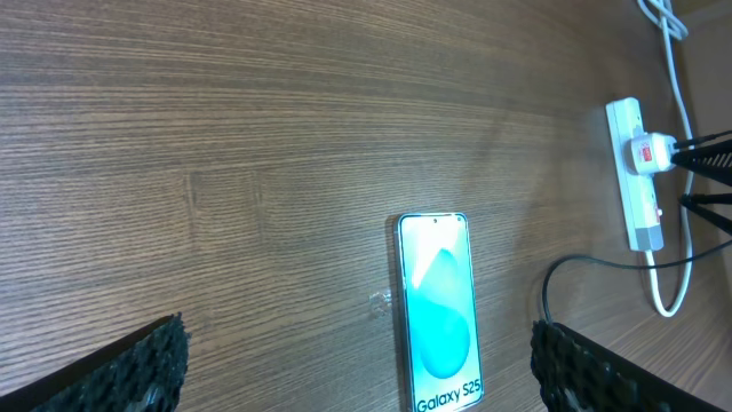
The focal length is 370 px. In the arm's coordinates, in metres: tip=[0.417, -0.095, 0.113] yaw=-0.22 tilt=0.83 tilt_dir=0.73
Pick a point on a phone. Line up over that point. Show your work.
Phone: at (432, 240)
Where the gripper would land: (237, 304)
Offset right in the picture: about 0.137 m
Offset up in the picture: about 0.043 m
Picture right, in the arm's axes = (cos(yaw), sin(yaw)) = (cos(-0.22), sin(-0.22)) = (0.976, -0.218)
Picture up, in the arm's axes = (-sin(yaw), cos(yaw)) = (0.218, 0.976)
Move = offset right * picture right + offset up * picture up = 0.137 * (0.976, -0.218) + 0.043 * (0.218, 0.976) = (0.143, 0.012) m
New position = tip + move = (0.417, -0.095) + (0.143, 0.012) = (0.560, -0.083) m
Distance to move = sqrt(0.143^2 + 0.012^2) = 0.144 m
Lined up already (within 0.02 m)? 0.144 >= 0.02, so no
